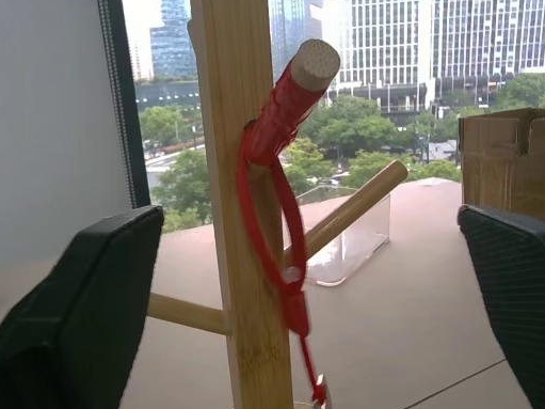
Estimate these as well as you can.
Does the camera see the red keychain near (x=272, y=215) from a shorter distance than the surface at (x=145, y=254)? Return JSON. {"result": false}
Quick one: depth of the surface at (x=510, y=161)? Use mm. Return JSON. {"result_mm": 441}
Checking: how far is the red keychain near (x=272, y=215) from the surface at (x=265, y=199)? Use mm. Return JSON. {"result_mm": 6}
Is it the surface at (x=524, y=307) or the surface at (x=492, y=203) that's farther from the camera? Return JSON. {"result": "surface at (x=492, y=203)"}
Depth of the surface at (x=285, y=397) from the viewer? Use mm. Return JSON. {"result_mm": 169}
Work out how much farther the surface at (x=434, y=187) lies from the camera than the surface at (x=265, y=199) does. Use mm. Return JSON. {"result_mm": 624}
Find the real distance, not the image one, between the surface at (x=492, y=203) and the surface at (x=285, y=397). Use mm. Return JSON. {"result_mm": 394}
